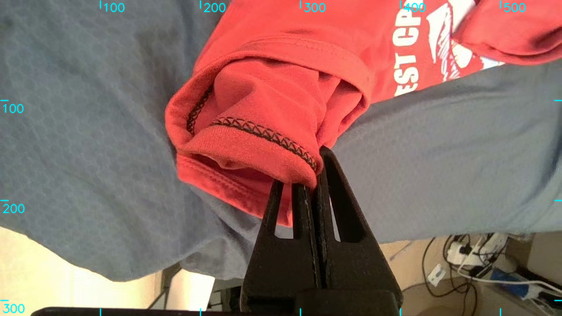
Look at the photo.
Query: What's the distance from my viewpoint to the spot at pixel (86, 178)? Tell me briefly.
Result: I'd estimate 0.190 m.
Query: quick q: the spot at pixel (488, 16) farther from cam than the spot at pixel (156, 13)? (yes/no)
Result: Yes
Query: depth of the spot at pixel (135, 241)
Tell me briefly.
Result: The depth is 0.222 m.
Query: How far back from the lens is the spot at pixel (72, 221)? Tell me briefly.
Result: Depth: 0.207 m.
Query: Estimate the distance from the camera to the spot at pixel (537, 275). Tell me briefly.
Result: Maybe 1.136 m.
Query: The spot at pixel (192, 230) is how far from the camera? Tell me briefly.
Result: The spot at pixel (192, 230) sits about 0.216 m away.
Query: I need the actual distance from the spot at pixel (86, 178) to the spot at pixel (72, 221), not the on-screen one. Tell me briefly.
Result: Estimated: 0.043 m.
